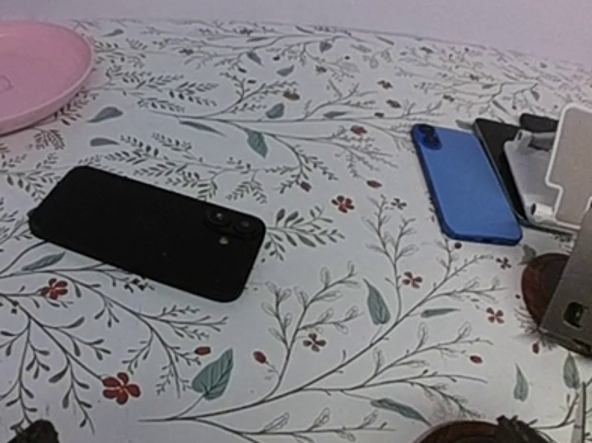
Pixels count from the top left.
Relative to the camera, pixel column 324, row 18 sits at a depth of 61.4 centimetres.
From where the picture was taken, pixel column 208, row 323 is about 28.3 centimetres away.
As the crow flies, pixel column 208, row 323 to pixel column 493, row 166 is 29.7 centimetres.
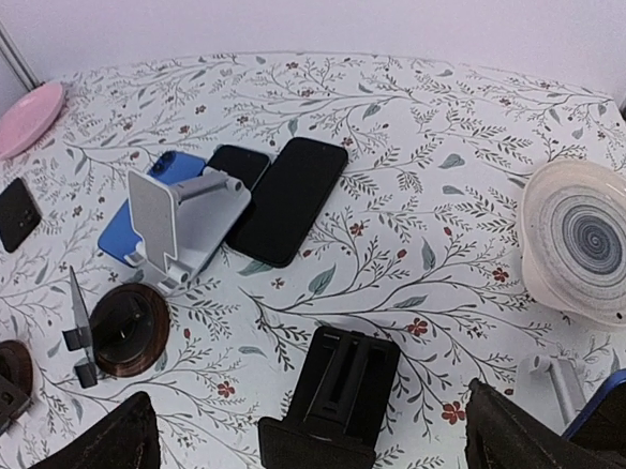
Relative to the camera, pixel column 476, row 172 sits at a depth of 35.3 centimetres.
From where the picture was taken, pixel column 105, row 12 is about 48.0 centimetres away.
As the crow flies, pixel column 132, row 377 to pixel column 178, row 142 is 28.6 centimetres.
